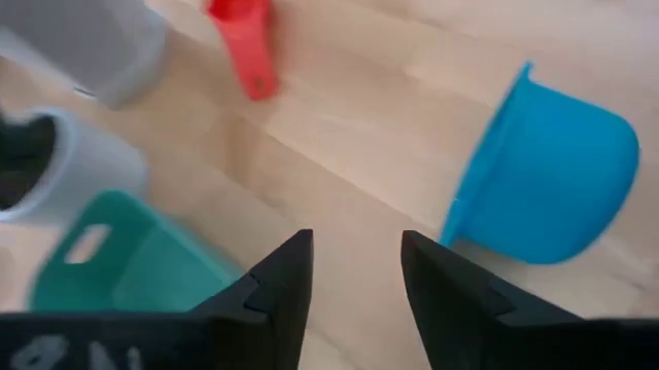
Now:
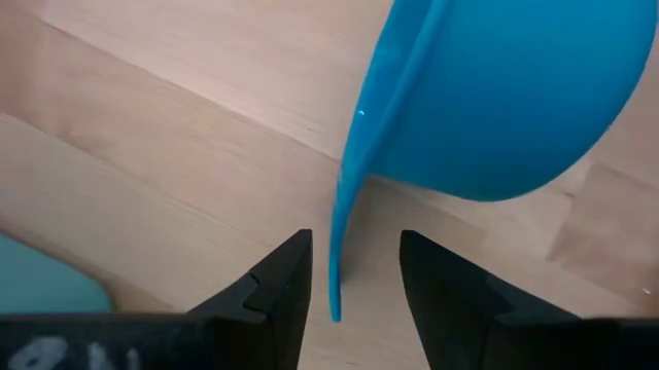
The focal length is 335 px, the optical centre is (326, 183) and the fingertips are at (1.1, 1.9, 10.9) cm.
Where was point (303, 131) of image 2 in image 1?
[418, 213]
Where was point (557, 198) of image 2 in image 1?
[627, 288]
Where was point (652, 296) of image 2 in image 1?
out of view
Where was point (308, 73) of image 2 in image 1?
[424, 176]
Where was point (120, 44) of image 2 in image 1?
[310, 149]
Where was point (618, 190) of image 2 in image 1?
out of view
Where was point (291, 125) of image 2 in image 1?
[411, 209]
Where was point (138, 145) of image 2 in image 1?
[306, 208]
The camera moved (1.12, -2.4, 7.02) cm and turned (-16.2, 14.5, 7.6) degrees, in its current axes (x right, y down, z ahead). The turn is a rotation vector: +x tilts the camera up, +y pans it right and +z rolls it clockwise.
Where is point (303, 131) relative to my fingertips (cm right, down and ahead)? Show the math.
Same point in image 1: (418, 213)
Lens distortion: small
With the camera's turn undone = (418, 213) rotated by (16.2, -14.5, -7.6) degrees = (328, 111)
Parallax in x = 328 - 303 = 25 px
Pixels from centre = 328 - 326 = 2 px
Depth = (focal length * move right - pixels from centre * move ahead) / parallax = (335 * 1.12 - 2 * 7.02) / 25 = (375.2 - 14.04) / 25 = 361.16 / 25 = 14.4 cm
Right of the camera = (x - centre x) * depth / focal length = (303 - 326) * 14.4 / 335 = -1.0 cm
Down from the camera = (y - centre y) * depth / focal length = (131 - 183) * 14.4 / 335 = -2.2 cm
From the fingertips = (right, down, depth) - fingertips = (-1.0, -2.2, 14.4) - (1.1, 1.9, 10.9) = (-2.1, -4.1, 3.5) cm
Would closing now pinch that exact spot? no
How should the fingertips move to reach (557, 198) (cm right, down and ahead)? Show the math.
Same point in image 1: (627, 288)
Lens distortion: small
With the camera's turn undone = (627, 288) rotated by (16.2, -14.5, -7.6) degrees = (497, 153)
Parallax in x = 497 - 557 = -60 px
Pixels from centre = 497 - 326 = 171 px
Depth = (focal length * move right - pixels from centre * move ahead) / parallax = (335 * 1.12 - 171 * 7.02) / (-60) = (375.2 - 1200.42) / (-60) = -825.22 / (-60) = 13.8 cm
Right of the camera = (x - centre x) * depth / focal length = (557 - 326) * 13.8 / 335 = 9.5 cm
Down from the camera = (y - centre y) * depth / focal length = (198 - 183) * 13.8 / 335 = 0.6 cm
From the fingertips = (right, down, depth) - fingertips = (9.5, 0.6, 13.8) - (1.1, 1.9, 10.9) = (8.4, -1.3, 2.9) cm
Would closing now pinch that exact spot? no
